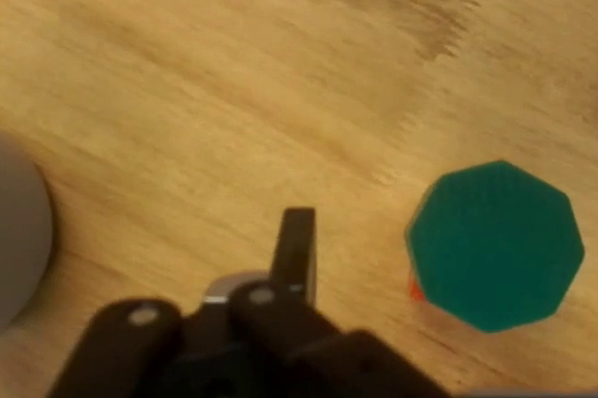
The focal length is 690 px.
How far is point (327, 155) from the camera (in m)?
0.226
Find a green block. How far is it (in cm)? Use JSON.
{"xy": [494, 234], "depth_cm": 15.5}
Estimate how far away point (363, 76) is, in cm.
22.8
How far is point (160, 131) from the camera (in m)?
0.228
